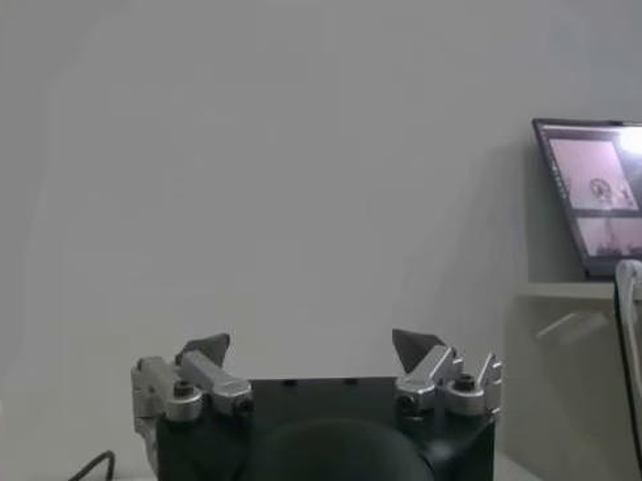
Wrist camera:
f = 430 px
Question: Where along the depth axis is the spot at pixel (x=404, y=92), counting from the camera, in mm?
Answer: Its depth is about 625 mm.

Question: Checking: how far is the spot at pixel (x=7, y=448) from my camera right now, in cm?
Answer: Depth: 50.6 cm.

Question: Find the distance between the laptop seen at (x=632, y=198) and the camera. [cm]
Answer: Estimated at 62.4 cm.

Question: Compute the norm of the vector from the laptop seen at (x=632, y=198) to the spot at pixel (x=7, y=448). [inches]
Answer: Approximately 35.2 in.

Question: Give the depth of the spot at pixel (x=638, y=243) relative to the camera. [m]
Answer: The camera is 0.593 m from the spot at pixel (x=638, y=243).

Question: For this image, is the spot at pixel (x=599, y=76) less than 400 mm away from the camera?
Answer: no

